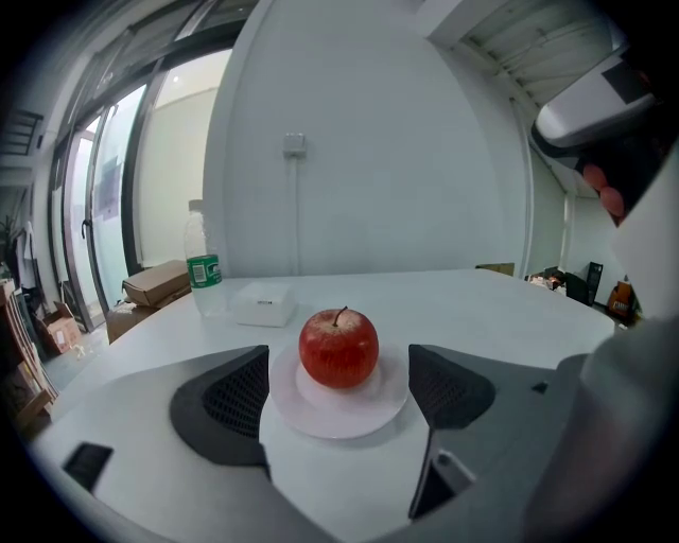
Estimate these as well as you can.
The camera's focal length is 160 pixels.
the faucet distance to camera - Not visible
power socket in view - Yes
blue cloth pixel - No blue cloth in this image
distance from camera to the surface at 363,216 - 636 millimetres
